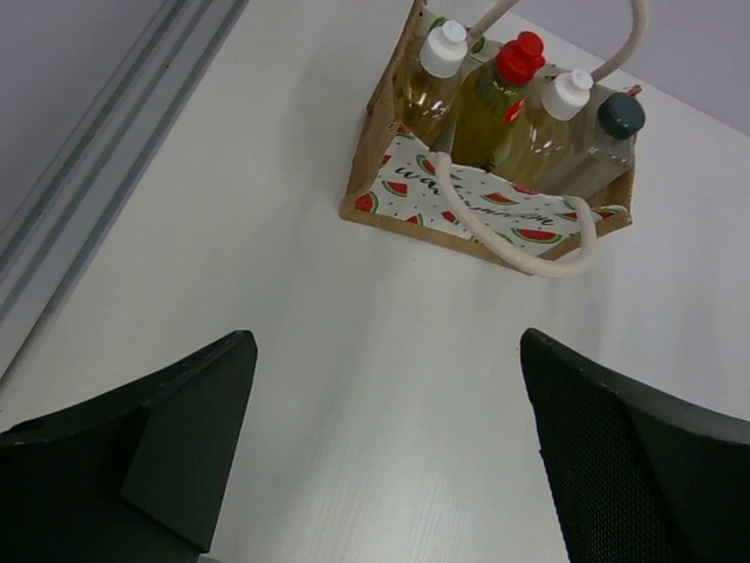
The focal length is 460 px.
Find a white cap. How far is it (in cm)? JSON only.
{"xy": [443, 52], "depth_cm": 31.9}
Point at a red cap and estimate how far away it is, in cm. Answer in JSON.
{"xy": [519, 59], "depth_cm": 31.4}
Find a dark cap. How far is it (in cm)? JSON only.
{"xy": [621, 114], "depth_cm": 34.7}
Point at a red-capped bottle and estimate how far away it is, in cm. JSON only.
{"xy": [493, 90], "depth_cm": 33.6}
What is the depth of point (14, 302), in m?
0.372
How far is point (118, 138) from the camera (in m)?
0.431
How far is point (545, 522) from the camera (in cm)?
42.6
